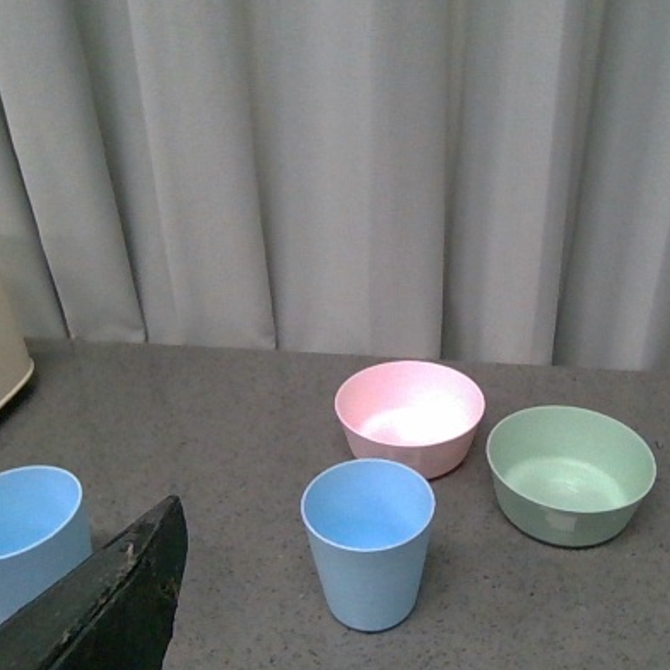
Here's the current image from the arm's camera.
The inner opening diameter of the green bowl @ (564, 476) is 11 cm.
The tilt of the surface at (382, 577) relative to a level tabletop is 82 deg.
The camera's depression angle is 28 deg.
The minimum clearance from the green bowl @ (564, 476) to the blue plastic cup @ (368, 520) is 7 cm.
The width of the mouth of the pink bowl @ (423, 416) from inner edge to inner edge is 12 cm.
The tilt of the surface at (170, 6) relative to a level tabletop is 86 deg.
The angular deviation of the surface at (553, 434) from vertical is 18 deg.
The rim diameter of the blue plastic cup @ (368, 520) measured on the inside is 7 cm.
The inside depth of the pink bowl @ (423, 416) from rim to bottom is 4 cm.
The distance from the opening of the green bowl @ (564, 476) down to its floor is 4 cm.
